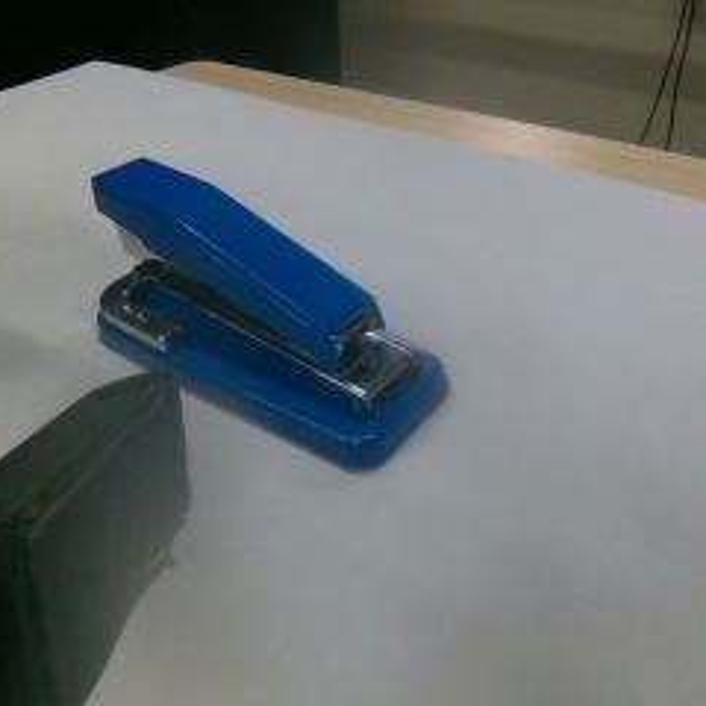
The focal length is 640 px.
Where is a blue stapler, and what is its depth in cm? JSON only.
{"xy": [230, 313], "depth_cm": 21.2}
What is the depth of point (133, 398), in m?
0.082
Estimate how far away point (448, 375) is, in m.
0.220
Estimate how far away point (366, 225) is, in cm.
30.2
